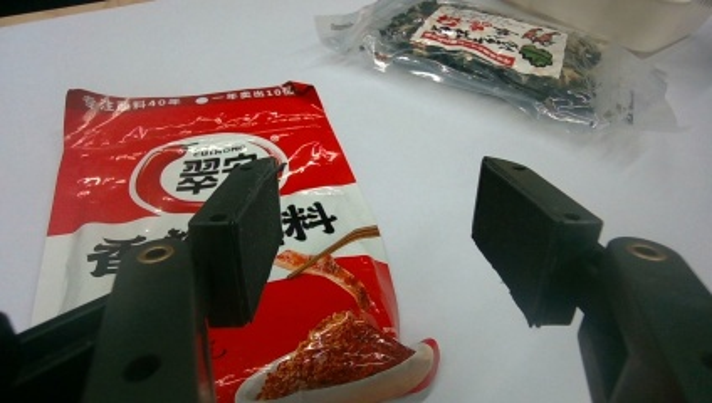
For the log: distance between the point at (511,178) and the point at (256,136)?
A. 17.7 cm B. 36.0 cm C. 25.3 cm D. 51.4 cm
A.
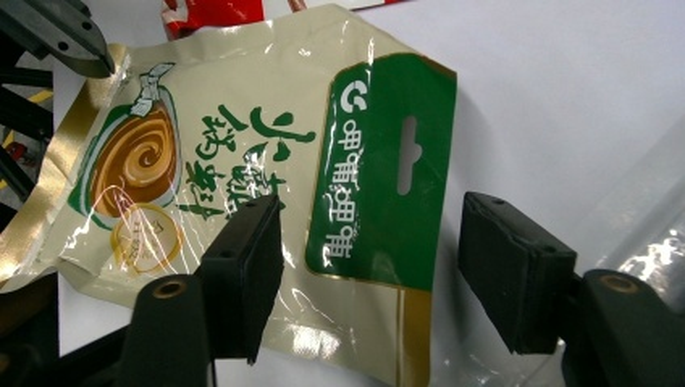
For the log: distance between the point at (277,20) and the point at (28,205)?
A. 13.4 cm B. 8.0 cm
A.
